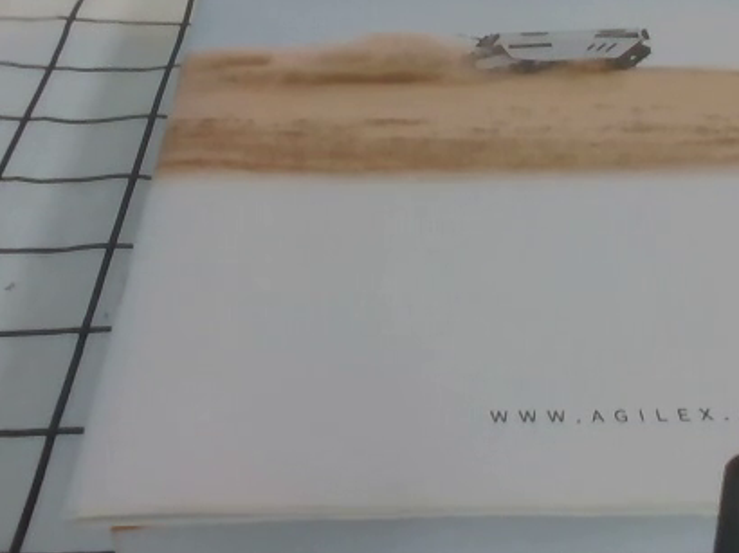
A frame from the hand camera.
Is distance camera to pixel (716,130) smaller than 62 cm?
yes

Of pixel (132,469) and pixel (532,218), which has the smaller depth?
pixel (132,469)

Depth-wise, pixel (92,128) or pixel (112,362): which comes first?
pixel (112,362)

Tell me: pixel (62,308) or pixel (566,539), which is nearer the camera?
pixel (566,539)

dist pixel (62,308) to pixel (532,218), in centimeters? Number only.
16

In three-dimensional space, how far apart are pixel (132,469) and pixel (716,130), in centimeters? Number only.
18

